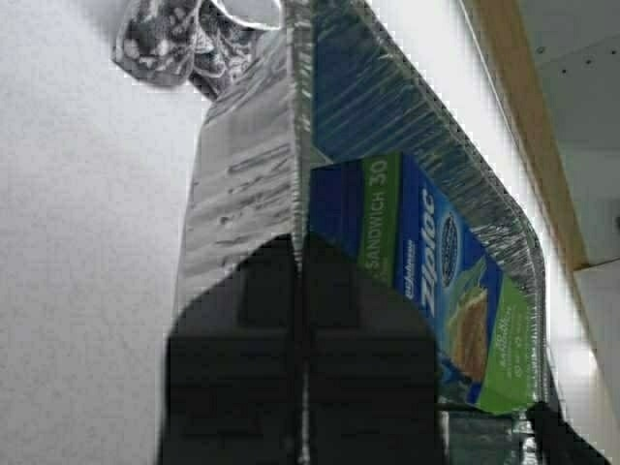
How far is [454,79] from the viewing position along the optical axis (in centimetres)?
88.3

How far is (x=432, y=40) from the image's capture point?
0.810m

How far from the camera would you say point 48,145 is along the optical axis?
0.452 m

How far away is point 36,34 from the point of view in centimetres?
47.2

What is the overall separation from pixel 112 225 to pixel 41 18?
16.3 cm

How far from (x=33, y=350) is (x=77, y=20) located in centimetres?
27.7

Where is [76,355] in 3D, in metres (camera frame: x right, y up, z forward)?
(-0.155, -0.070, 0.421)

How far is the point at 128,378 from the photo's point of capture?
0.457m

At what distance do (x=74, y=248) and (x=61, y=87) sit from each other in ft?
0.418

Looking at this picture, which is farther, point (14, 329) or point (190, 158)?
point (190, 158)

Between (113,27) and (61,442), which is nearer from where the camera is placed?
(61,442)

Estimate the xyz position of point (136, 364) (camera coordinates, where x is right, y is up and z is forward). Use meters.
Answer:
(-0.129, -0.084, 0.467)

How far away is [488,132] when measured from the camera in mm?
1008

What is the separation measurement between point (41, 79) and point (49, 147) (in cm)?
5.3

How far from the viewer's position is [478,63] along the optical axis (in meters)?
0.860

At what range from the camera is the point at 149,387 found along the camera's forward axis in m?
0.472

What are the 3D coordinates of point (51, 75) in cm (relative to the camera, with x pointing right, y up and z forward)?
(-19.3, 12.9, 47.4)

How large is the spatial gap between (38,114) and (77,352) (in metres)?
0.169

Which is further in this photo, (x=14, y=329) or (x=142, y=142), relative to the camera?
(x=142, y=142)

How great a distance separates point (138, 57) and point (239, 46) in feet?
0.427

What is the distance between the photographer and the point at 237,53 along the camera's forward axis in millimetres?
663
